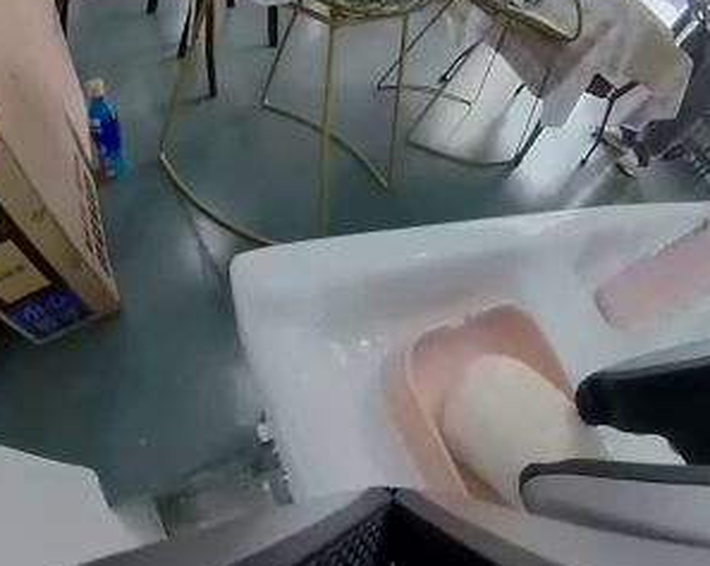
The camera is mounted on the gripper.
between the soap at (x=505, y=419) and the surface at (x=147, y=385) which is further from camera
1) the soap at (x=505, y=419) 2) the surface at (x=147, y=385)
2
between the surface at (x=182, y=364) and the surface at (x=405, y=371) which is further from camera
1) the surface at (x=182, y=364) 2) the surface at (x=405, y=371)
1
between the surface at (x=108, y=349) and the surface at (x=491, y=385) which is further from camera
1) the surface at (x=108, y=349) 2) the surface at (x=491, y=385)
1
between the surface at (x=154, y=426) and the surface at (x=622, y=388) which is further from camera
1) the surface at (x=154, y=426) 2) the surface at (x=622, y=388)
1
